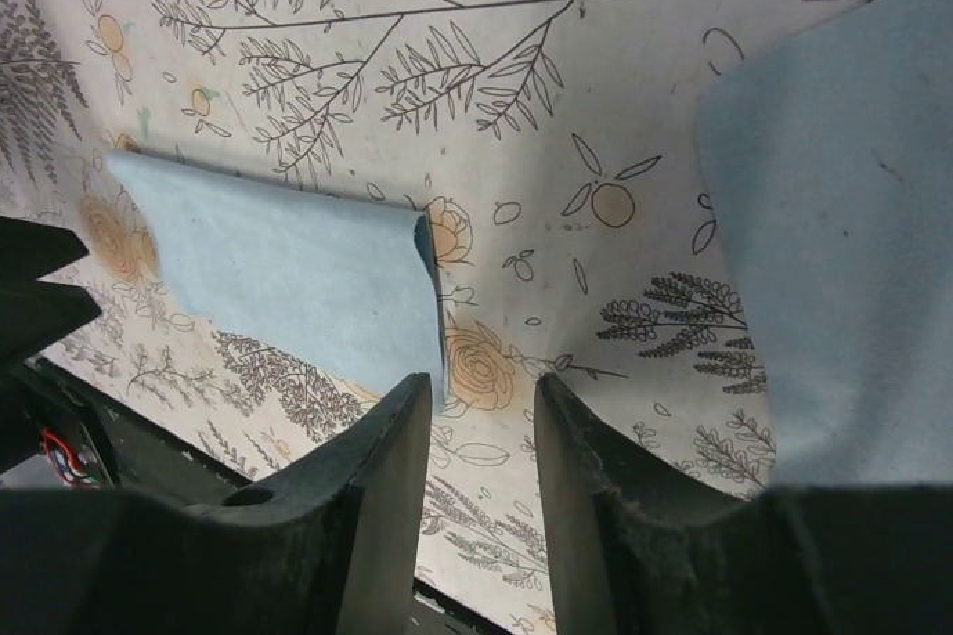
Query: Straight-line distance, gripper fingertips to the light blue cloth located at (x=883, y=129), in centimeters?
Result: ~9.7 cm
